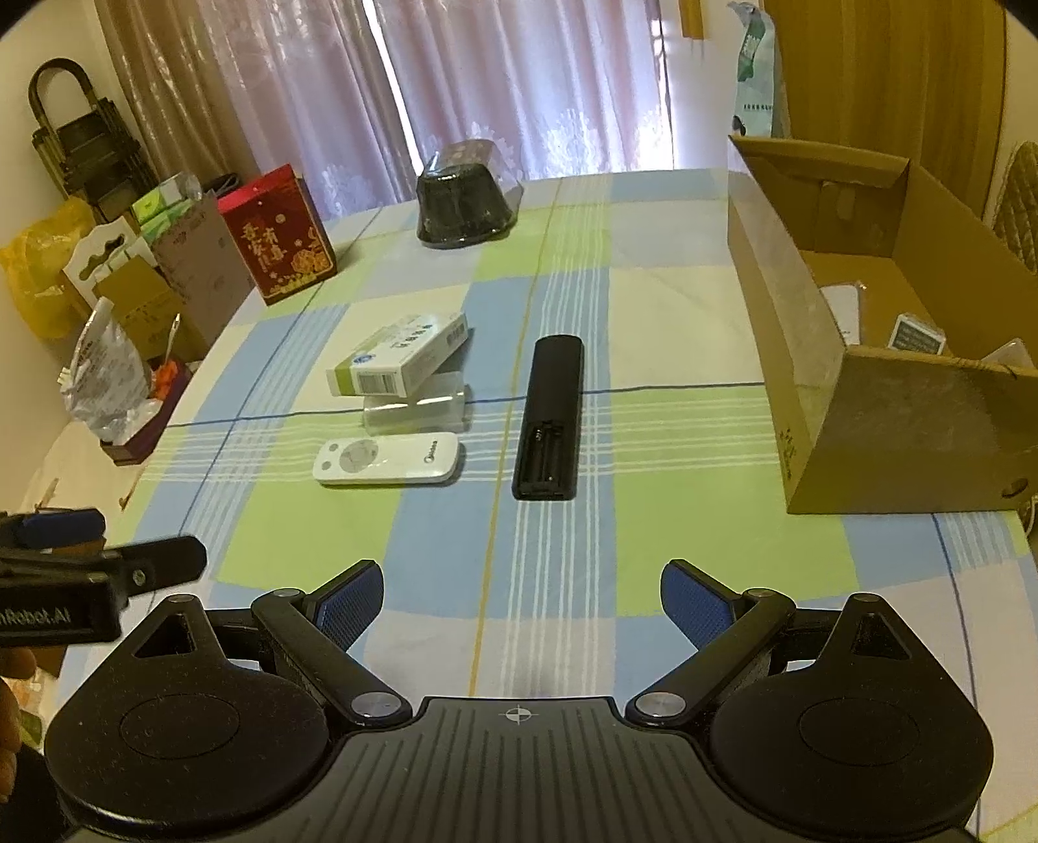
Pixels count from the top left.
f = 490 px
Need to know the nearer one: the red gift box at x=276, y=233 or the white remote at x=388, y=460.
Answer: The white remote is the nearer one.
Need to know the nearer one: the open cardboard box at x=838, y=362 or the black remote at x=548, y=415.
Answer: The open cardboard box is the nearer one.
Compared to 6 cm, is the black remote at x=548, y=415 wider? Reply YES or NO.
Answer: NO
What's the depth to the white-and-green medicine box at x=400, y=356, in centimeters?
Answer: That's 33.8 cm.
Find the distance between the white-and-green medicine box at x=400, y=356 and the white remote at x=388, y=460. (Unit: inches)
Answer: Close to 2.9 in.
